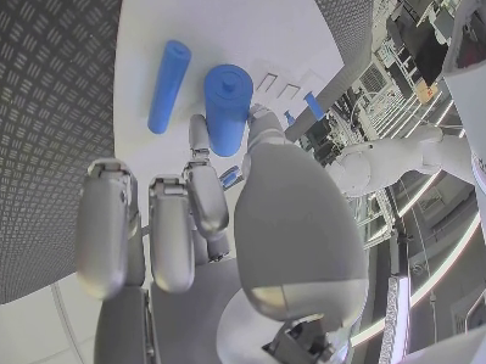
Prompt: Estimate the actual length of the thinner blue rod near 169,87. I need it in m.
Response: 0.048

